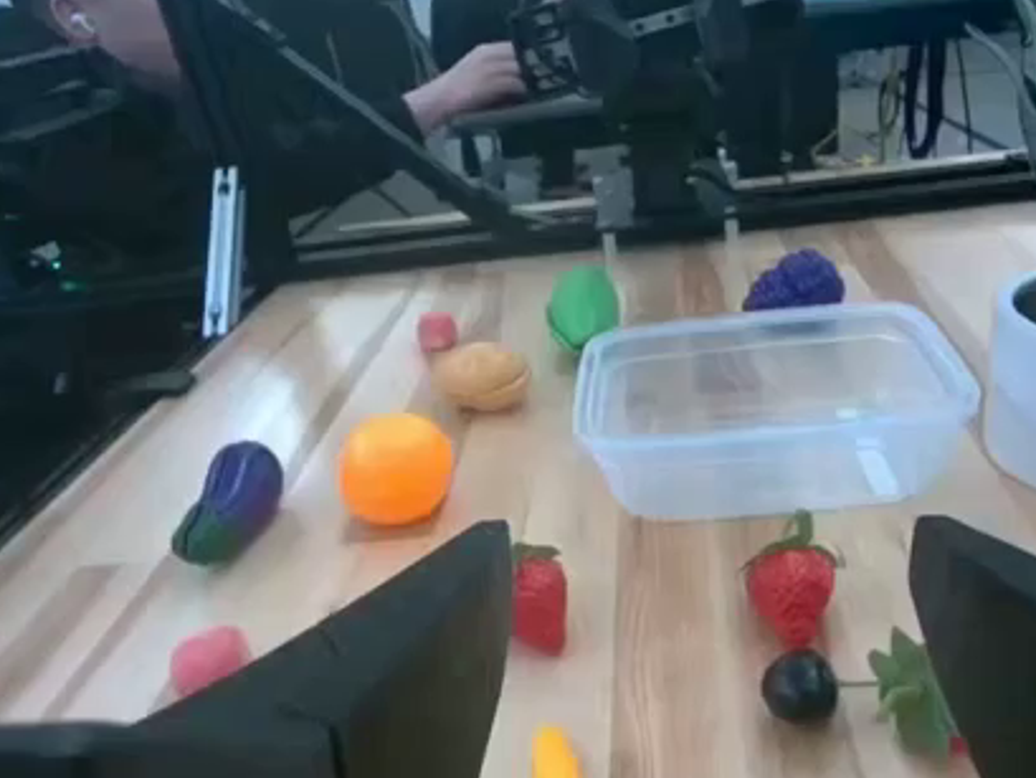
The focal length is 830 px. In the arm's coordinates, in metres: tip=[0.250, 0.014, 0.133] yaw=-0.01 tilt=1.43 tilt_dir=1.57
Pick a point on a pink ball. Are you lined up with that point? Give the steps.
Pink ball: at (214, 655)
Where the gripper would land if it went straight down: below the picture
Gap right in the picture ≈ -0.177 m
Gap up in the picture ≈ 0.133 m
Picture right, in the arm's axes = (cos(yaw), sin(yaw)) = (cos(-0.01), sin(-0.01)) = (1.000, -0.010)
Picture up, in the arm's axes = (-sin(yaw), cos(yaw)) = (0.010, 1.000)
Move = gap right · picture right + gap up · picture up = -0.177 · (1.000, -0.010) + 0.133 · (0.010, 1.000) = (-0.176, 0.135) m
Target = tip + move = (0.250, 0.014) + (-0.176, 0.135) = (0.074, 0.149) m
Distance to move = √((-0.176)² + 0.135²) = 0.222 m
Lined up (within 0.02 m)? 0.222 ≥ 0.02, so no
